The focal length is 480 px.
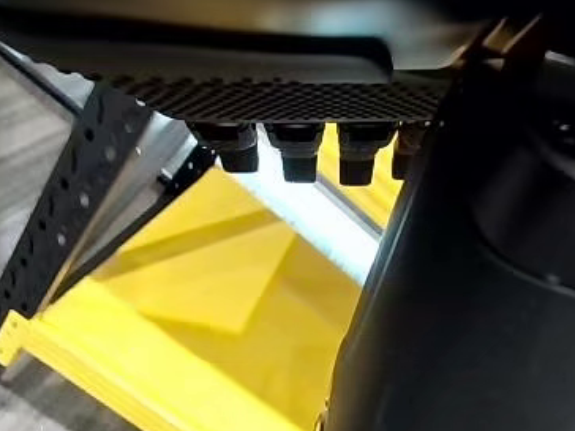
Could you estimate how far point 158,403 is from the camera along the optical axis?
0.554m

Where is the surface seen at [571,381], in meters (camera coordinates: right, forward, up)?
(0.041, 0.066, -0.024)

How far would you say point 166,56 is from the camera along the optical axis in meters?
0.064

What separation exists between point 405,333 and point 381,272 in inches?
0.45

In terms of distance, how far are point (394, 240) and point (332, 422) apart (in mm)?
44

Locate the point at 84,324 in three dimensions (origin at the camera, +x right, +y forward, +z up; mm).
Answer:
(-226, 560, -122)

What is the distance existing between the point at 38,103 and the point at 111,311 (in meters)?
0.605

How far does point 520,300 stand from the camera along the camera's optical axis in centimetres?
6.2

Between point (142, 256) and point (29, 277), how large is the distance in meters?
0.174

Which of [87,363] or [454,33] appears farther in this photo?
[87,363]

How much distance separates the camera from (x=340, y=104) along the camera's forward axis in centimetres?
8.5

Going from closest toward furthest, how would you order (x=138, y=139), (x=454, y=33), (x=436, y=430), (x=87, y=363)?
1. (x=454, y=33)
2. (x=436, y=430)
3. (x=138, y=139)
4. (x=87, y=363)

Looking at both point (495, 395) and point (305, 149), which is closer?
point (495, 395)

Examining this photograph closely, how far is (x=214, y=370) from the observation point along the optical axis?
61.7cm

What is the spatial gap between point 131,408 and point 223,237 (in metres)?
0.293

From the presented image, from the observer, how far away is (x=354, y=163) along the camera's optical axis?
0.158 m

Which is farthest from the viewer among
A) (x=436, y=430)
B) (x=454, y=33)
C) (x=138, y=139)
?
(x=138, y=139)

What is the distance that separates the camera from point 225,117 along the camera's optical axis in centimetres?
9.9

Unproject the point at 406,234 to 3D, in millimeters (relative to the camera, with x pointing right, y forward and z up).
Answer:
(19, 74, -3)

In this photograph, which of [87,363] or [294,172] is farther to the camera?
[87,363]

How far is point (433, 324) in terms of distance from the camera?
7.1 centimetres

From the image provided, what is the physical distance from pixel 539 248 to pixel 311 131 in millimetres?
88

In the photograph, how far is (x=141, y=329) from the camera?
596 millimetres
